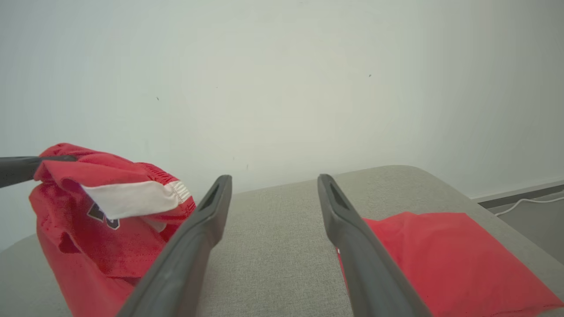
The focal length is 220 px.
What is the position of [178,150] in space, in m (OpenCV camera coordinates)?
(-0.287, -0.018, 0.607)

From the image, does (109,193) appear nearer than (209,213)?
No

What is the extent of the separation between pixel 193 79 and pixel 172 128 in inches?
5.78

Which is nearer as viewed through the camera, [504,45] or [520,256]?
[520,256]

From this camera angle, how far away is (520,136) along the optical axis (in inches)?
25.20

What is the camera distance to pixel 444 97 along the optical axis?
0.585 meters

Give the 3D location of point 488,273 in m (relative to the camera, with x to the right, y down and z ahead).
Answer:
(0.221, 0.125, 0.219)

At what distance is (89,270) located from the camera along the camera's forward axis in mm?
146

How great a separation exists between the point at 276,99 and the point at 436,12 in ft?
1.444

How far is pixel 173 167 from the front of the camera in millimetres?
627

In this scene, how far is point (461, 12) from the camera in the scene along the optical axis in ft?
1.664

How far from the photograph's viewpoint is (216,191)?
3.66 inches

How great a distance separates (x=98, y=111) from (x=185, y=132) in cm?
23.2

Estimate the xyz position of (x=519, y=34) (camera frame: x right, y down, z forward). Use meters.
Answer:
(0.629, -0.325, 0.530)

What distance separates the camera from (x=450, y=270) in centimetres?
22.4

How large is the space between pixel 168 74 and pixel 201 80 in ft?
0.259

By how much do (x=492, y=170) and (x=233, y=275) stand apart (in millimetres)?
860

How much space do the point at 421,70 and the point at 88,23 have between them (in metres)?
0.822

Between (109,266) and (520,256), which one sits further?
(520,256)

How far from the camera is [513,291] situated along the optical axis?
0.670 ft

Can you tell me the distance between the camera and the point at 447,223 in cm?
28.7

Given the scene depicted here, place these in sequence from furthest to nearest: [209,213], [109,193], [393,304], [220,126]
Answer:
[220,126] > [109,193] > [209,213] > [393,304]

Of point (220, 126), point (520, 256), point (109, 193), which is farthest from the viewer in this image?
point (220, 126)
